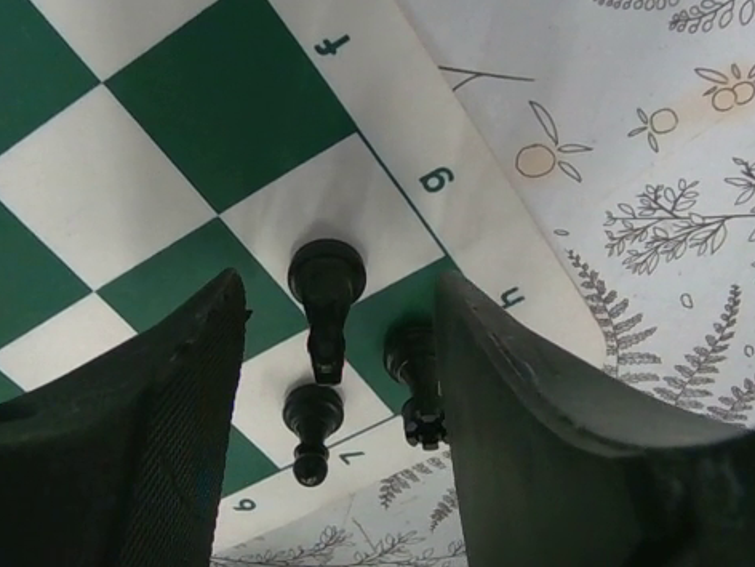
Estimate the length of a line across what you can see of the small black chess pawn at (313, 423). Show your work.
Physical size ≈ 2.5 cm
Endpoints: (313, 383), (313, 486)
Apparent size = 486 − 383 = 103 px
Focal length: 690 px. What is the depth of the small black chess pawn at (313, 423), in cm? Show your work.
Distance from the camera = focal length × physical size ÷ apparent size = 690 × 2.5 ÷ 103 = 16.7 cm
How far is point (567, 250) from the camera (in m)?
0.16
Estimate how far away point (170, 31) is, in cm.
13.3
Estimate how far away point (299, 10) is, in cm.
13.2
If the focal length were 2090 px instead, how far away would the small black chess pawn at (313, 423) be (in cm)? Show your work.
Distance from the camera = focal length × physical size ÷ apparent size = 2090 × 2.5 ÷ 103 = 50.7 cm
